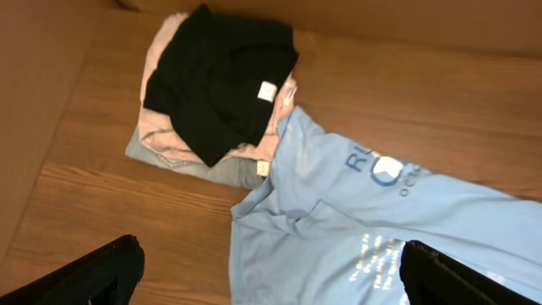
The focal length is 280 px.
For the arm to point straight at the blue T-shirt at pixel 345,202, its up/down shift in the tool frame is 8.8 inches down.
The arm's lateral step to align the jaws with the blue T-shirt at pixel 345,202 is 5.2 inches right.
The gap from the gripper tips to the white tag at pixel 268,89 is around 14.8 inches.
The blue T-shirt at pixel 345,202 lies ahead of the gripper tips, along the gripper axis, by 13.1 inches.
